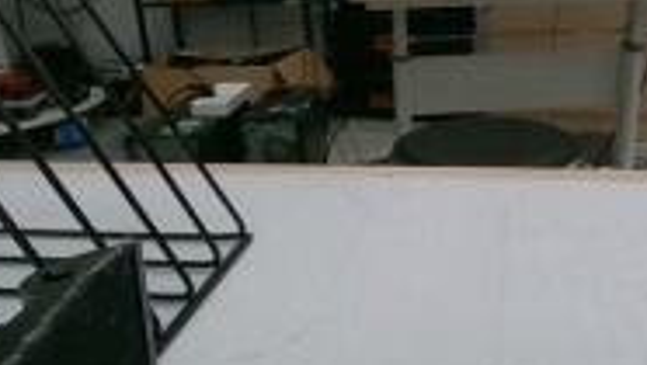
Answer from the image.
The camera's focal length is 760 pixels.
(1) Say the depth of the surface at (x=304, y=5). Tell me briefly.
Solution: The camera is 3.11 m from the surface at (x=304, y=5).
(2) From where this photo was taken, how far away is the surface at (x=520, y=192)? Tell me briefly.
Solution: Around 0.41 m.
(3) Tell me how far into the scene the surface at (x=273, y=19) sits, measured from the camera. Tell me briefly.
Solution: 3.40 m from the camera.
